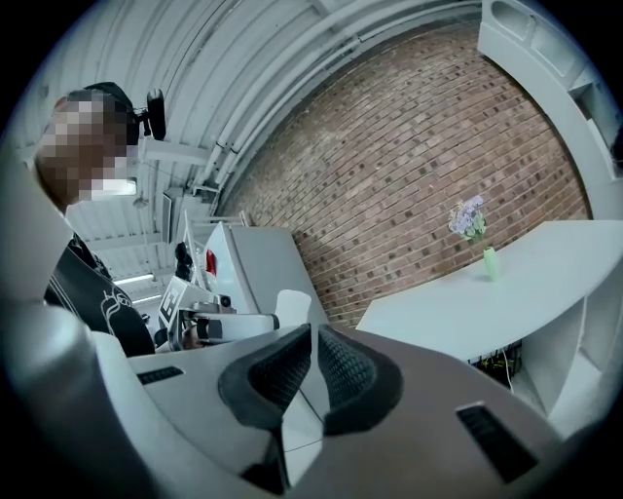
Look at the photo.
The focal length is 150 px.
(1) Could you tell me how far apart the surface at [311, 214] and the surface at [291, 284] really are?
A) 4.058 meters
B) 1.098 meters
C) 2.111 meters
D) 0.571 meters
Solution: D) 0.571 meters
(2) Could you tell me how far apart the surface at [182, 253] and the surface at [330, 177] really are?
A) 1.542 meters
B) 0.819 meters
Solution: A) 1.542 meters
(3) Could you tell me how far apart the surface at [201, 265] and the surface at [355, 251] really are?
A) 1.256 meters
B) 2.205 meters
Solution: A) 1.256 meters
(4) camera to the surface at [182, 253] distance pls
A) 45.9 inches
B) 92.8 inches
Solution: A) 45.9 inches
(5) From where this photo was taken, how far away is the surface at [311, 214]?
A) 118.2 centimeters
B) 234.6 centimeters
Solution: A) 118.2 centimeters
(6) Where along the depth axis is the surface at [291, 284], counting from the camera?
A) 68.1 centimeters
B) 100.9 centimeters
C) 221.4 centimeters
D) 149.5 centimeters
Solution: B) 100.9 centimeters
